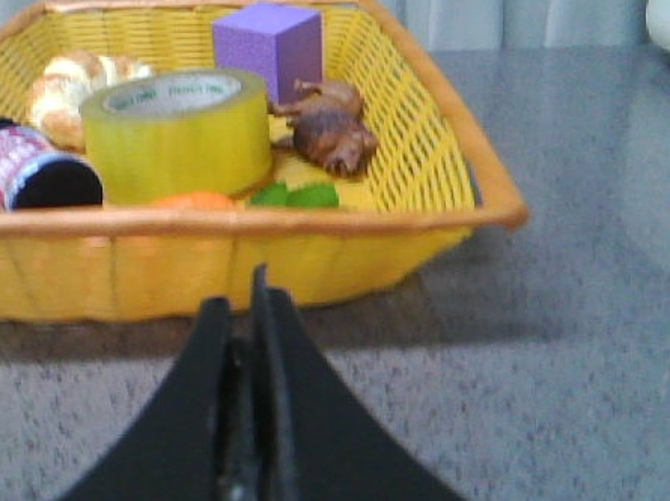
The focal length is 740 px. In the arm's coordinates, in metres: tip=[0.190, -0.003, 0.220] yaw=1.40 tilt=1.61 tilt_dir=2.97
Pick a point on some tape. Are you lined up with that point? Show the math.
Tape: at (175, 130)
Going straight down, the gripper lands: below the image
Offset right in the image ≈ -0.039 m
Offset up in the image ≈ 0.274 m
Image right, in the arm's axes = (cos(yaw), sin(yaw)) = (cos(1.40), sin(1.40)) = (0.170, 0.985)
Image up, in the arm's axes = (-sin(yaw), cos(yaw)) = (-0.985, 0.170)
Move = offset right × image right + offset up × image up = -0.039 × (0.170, 0.985) + 0.274 × (-0.985, 0.170) = (-0.277, 0.008) m
Goal = tip + move = (0.190, -0.003) + (-0.277, 0.008) = (-0.087, 0.005) m
Distance to move = √((-0.277)² + 0.008²) = 0.277 m
Lined up (within 0.02 m)? 0.277 ≥ 0.02, so no
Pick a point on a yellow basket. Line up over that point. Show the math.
Yellow basket: at (131, 264)
Going straight down, the gripper lands: below the image
Offset right in the image ≈ -0.046 m
Offset up in the image ≈ 0.149 m
Image right, in the arm's axes = (cos(yaw), sin(yaw)) = (cos(1.40), sin(1.40)) = (0.170, 0.985)
Image up, in the arm's axes = (-sin(yaw), cos(yaw)) = (-0.985, 0.170)
Move = offset right × image right + offset up × image up = -0.046 × (0.170, 0.985) + 0.149 × (-0.985, 0.170) = (-0.155, -0.020) m
Goal = tip + move = (0.190, -0.003) + (-0.155, -0.020) = (0.035, -0.023) m
Distance to move = √((-0.155)² + (-0.020)²) = 0.156 m
Lined up already (within 0.02 m)? 0.156 ≥ 0.02, so no
